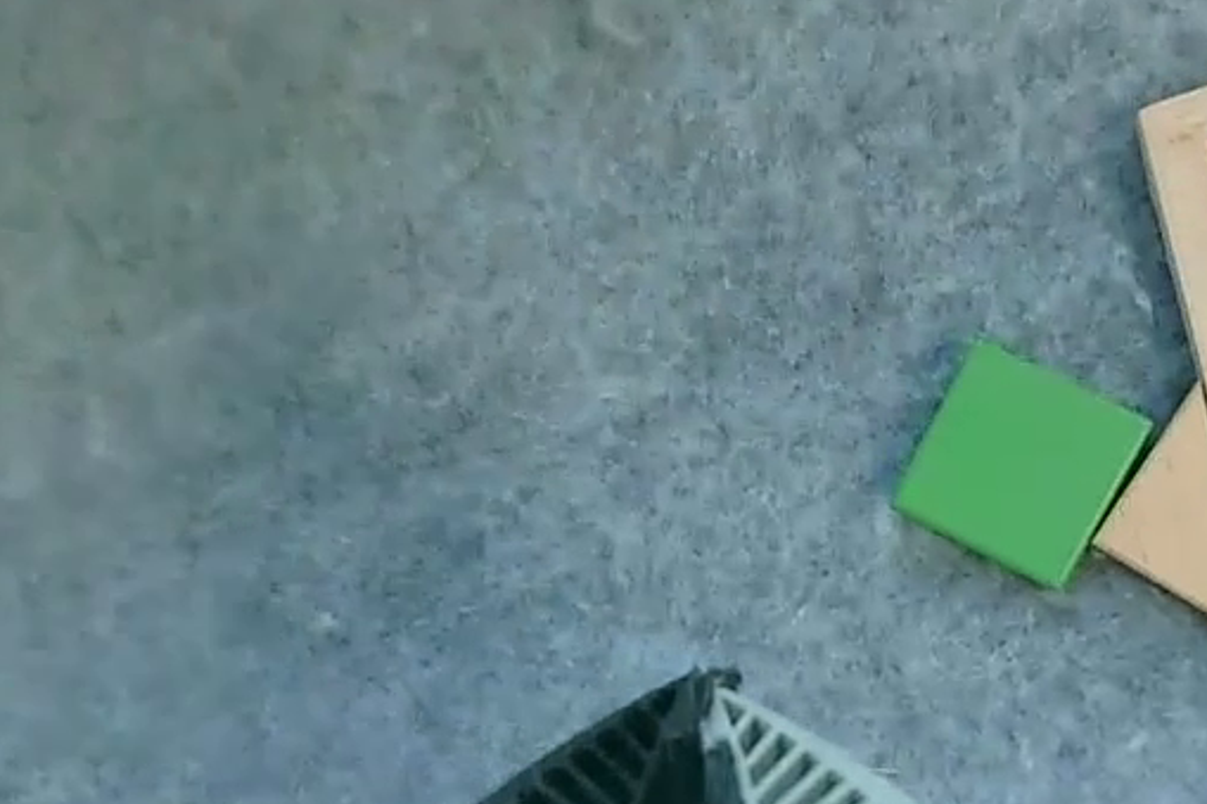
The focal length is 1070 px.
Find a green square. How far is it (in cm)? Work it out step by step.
Location: (1023, 463)
Edges: (977, 550), (1066, 377)
Size in pixels = √((1066 - 977)² + (550 - 377)²) = 195 px
Actual size ≈ 3.5 cm
Distance from the camera = focal length × actual size / size in pixels = 1070 × 3.5 / 195 = 19.2 cm
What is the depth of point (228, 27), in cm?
25.6
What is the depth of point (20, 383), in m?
0.28
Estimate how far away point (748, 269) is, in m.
0.22
